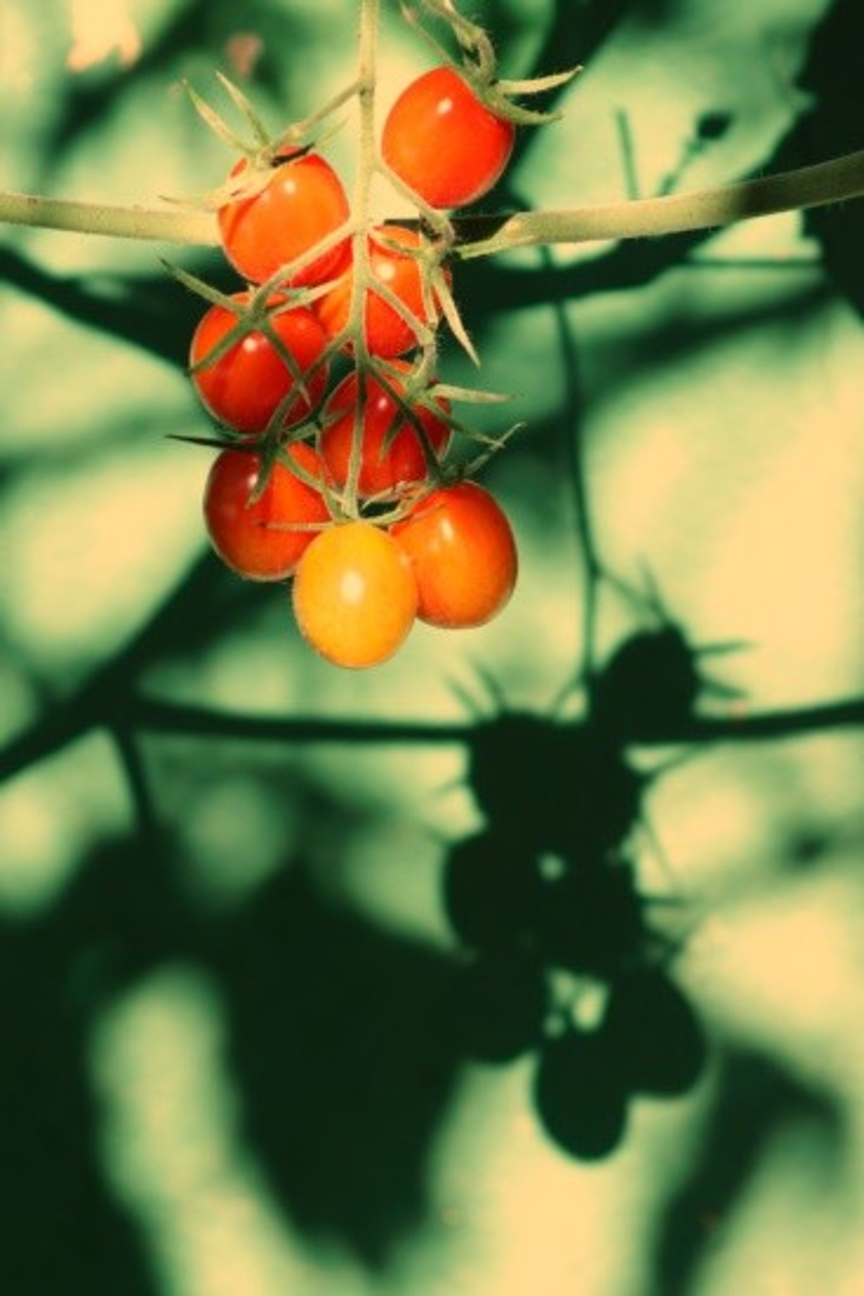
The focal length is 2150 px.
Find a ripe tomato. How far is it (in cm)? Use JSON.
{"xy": [354, 594], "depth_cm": 38.5}
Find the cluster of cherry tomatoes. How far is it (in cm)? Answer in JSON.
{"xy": [351, 387], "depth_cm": 39.9}
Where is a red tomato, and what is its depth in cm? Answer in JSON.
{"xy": [460, 554], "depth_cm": 39.6}
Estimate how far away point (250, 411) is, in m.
0.406
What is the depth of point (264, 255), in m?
0.395
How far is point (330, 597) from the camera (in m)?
0.387
